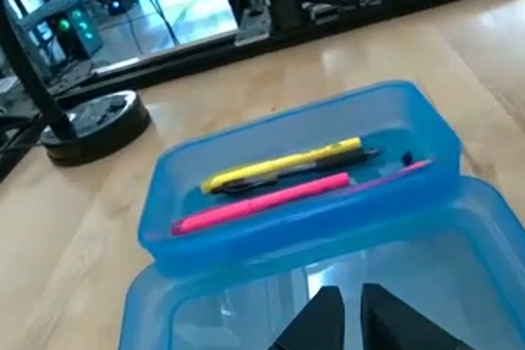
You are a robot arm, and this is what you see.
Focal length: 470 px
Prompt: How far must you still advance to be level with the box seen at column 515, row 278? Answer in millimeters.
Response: 115

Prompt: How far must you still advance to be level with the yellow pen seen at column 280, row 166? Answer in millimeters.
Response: 275

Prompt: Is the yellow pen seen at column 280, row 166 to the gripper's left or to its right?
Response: left

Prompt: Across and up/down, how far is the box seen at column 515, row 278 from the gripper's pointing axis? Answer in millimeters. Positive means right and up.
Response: [97, -53]

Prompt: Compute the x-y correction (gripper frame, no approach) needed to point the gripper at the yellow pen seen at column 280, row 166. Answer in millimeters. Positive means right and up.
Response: [-29, -34]

